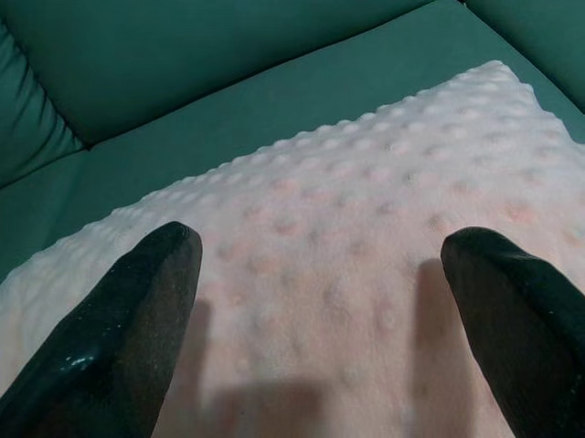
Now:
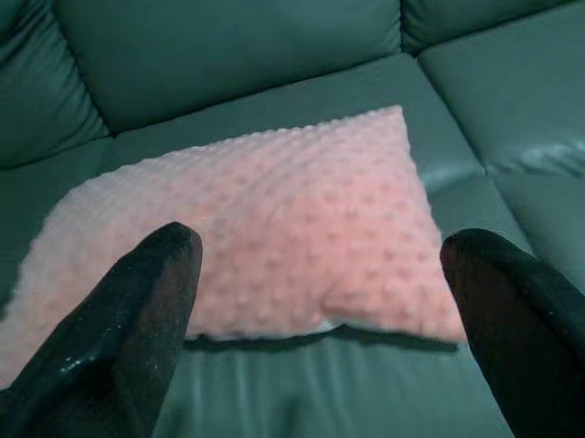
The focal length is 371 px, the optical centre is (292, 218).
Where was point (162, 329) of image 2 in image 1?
on the gripper
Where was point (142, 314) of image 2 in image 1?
on the gripper
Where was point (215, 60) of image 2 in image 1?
[198, 36]
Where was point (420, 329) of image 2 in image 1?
out of view
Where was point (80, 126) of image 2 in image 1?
[47, 140]
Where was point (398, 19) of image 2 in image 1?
out of view
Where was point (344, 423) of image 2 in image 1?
out of view
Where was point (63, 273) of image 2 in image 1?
out of view
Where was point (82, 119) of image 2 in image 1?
[47, 131]
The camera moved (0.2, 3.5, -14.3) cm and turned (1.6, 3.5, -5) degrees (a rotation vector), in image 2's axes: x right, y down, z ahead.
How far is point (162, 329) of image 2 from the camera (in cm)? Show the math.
Match in image 1: it moves with the camera, so can't triangulate
Depth by eye ≈ 7.3 cm
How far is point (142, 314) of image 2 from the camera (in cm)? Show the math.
Match in image 1: it moves with the camera, so can't triangulate
Depth by eye ≈ 6.4 cm
